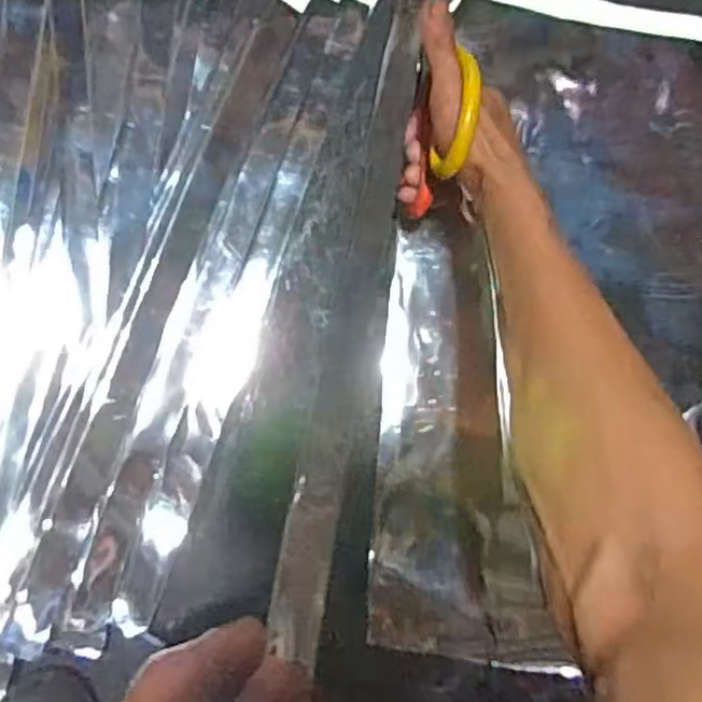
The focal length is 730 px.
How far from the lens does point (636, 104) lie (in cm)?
57.0

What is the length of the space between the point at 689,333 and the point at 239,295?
1.109ft

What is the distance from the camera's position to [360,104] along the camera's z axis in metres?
0.56

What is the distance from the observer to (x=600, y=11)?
572 mm

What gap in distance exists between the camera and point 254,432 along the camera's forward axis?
1.759 ft

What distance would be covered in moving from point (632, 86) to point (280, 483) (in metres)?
0.41

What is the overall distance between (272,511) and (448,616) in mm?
139

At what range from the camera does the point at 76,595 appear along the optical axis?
0.50 meters

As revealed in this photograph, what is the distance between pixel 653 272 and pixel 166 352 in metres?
0.37

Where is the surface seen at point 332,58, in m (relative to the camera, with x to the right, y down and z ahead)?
(-0.016, -0.235, 0.559)

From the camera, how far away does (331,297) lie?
0.55 metres

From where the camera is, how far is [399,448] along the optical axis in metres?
0.54

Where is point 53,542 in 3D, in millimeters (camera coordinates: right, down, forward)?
(-202, 126, 503)

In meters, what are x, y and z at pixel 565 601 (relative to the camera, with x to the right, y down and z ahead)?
(0.089, 0.102, 0.328)

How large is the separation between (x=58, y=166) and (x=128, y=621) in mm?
327

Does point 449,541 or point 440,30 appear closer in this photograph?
point 440,30

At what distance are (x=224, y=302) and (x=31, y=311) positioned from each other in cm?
13.9

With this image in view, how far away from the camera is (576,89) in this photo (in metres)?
0.57

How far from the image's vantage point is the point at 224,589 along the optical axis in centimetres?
52.6

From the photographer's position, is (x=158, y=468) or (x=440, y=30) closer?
(x=440, y=30)
